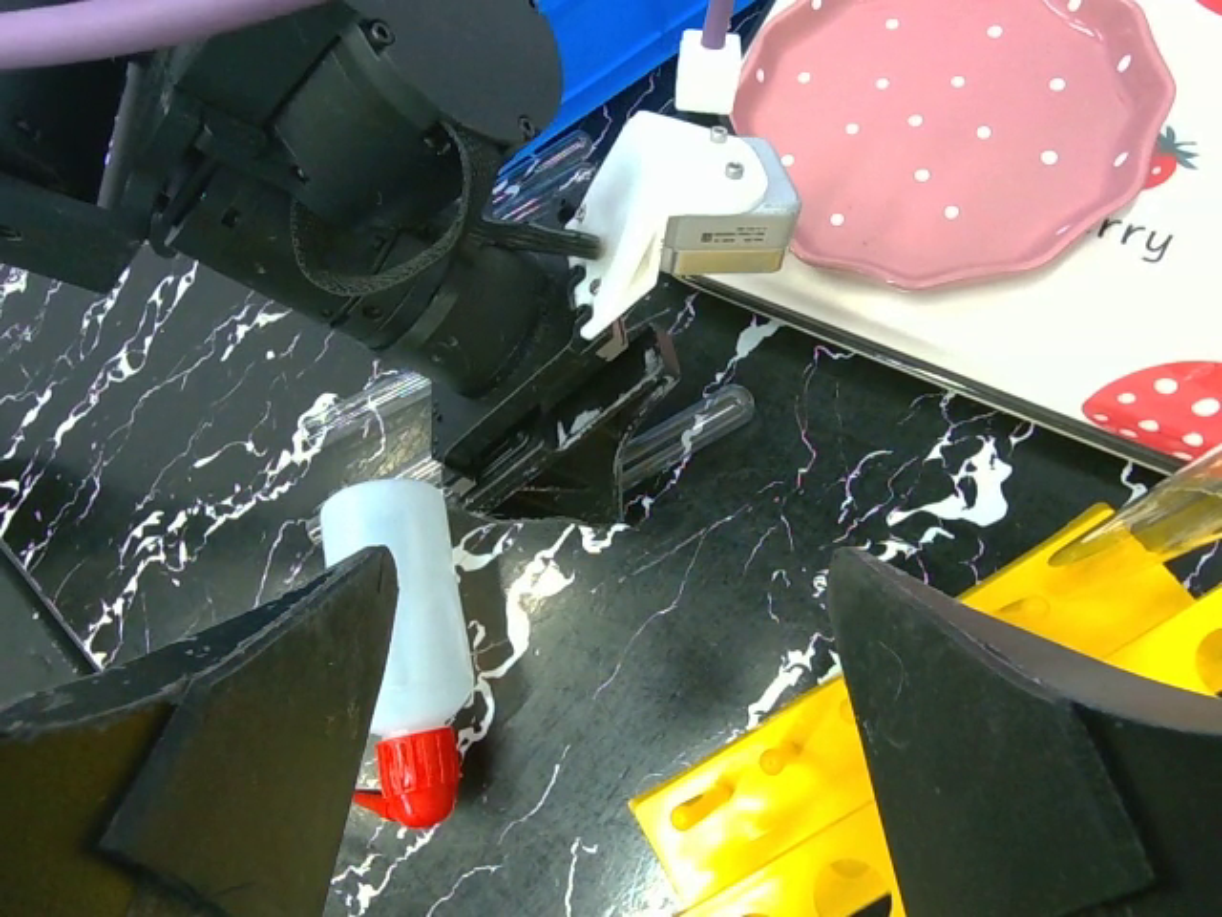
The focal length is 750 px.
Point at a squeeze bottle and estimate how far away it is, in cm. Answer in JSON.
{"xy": [396, 514], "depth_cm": 33.9}
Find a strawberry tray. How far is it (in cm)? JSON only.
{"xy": [1096, 344], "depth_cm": 32.4}
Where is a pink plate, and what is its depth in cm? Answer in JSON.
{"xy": [957, 138], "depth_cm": 35.8}
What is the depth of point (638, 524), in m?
0.36
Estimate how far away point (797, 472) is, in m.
0.35
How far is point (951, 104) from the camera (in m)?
0.36
